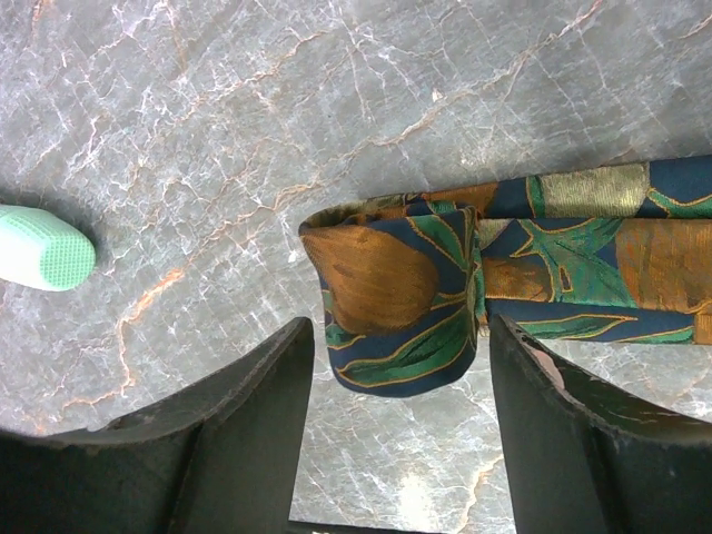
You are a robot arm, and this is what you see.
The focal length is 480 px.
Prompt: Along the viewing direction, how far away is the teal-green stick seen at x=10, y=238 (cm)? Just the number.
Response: 28.6

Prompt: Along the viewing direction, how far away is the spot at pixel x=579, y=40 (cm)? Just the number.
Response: 16.0

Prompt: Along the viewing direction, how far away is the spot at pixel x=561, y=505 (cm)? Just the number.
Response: 7.7

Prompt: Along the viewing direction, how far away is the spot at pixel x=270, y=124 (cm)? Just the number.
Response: 23.0

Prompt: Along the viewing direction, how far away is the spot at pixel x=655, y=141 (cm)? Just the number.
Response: 15.6

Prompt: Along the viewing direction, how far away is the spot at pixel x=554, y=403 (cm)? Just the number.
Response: 8.0

